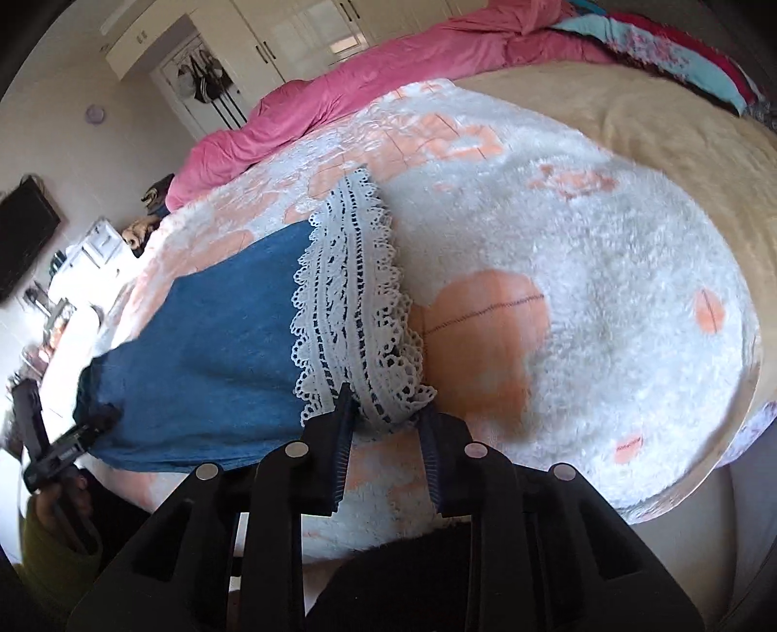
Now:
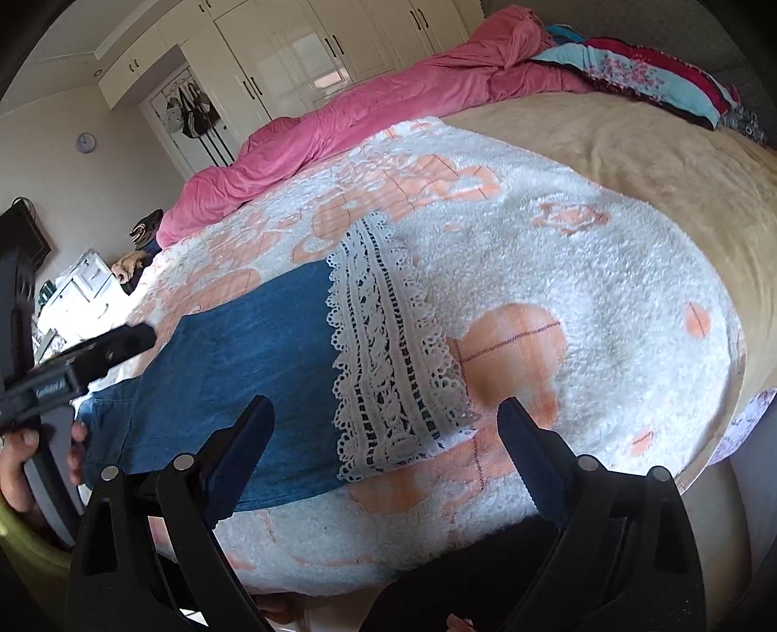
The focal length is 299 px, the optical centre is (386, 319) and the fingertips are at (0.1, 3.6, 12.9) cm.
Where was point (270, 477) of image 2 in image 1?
[232, 438]
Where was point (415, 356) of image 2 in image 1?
[367, 327]
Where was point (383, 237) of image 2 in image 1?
[363, 195]
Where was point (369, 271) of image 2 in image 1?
[343, 230]
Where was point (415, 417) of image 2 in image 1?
[366, 400]
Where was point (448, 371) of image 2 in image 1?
[395, 348]
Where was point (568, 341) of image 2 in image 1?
[552, 318]
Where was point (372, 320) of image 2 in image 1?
[334, 282]
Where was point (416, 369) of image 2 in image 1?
[367, 342]
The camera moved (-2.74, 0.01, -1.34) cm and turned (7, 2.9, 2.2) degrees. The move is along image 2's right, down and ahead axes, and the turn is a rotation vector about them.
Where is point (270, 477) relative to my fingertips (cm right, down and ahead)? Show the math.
Match in image 1: (232, 438)
Lens distortion: too large to triangulate
Depth: about 14.9 cm
Right of the camera: about -6.9 cm
Down from the camera: about 9.3 cm
Offset = (right, down, depth) - fingertips = (-6.9, 9.3, 14.9) - (0.1, 3.6, 12.9) = (-7.0, 5.7, 2.0) cm
Would the fingertips close on that exact spot? no
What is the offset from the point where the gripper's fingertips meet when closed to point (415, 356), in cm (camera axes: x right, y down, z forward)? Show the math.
Match in image 1: (367, 327)
Lens distortion: small
Corrected for the turn = (367, 327) rotated by (-7, -2.9, -2.2) degrees = (352, 365)
Disparity in x = 352 - 415 = -63 px
Pixels from centre = 352 - 386 = -34 px
Depth = (focal length * move right - pixels from centre * move ahead) / disparity = (299 * (-2.74) - (-34) * (-1.34)) / (-63) = (-819.26 - 45.56) / (-63) = -864.82 / (-63) = 13.7 cm
Right of the camera = (x - centre x) * depth / focal length = (415 - 386) * 13.7 / 299 = 1.3 cm
Down from the camera = (y - centre y) * depth / focal length = (356 - 319) * 13.7 / 299 = 1.7 cm
Offset = (right, down, depth) - fingertips = (1.3, 1.7, 13.7) - (0.1, 3.6, 12.9) = (1.2, -1.9, 0.8) cm
Would the fingertips close on that exact spot? maybe
